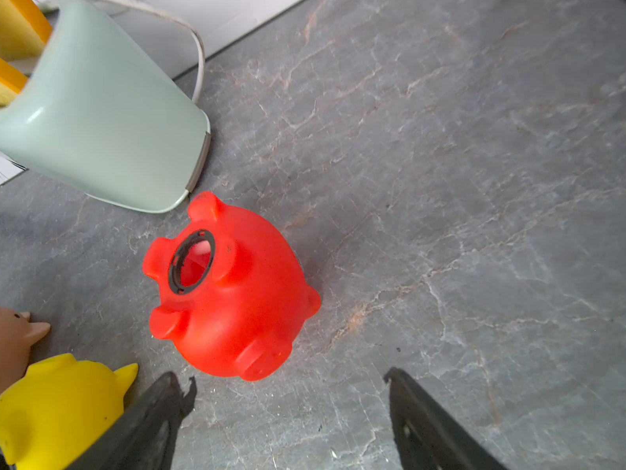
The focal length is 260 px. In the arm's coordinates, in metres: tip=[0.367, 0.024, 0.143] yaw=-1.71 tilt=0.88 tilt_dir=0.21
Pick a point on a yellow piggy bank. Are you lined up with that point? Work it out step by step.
Yellow piggy bank: pixel (59, 408)
Going straight down, the gripper lands at: (348, 357)
Gap right in the picture ≈ -0.219 m
Gap up in the picture ≈ -0.039 m
Picture right, in the arm's axes = (cos(yaw), sin(yaw)) = (cos(-1.71), sin(-1.71)) = (-0.139, -0.990)
Picture up, in the arm's axes = (-sin(yaw), cos(yaw)) = (0.990, -0.139)
Move = gap right × picture right + gap up × picture up = -0.219 × (-0.139, -0.990) + (-0.039) × (0.990, -0.139) = (-0.008, 0.222) m
New position = tip + move = (0.367, 0.024) + (-0.008, 0.222) = (0.359, 0.246) m
Length of the move = √((-0.008)² + 0.222²) = 0.222 m
Lined up (within 0.02 m)? 0.222 ≥ 0.02, so no
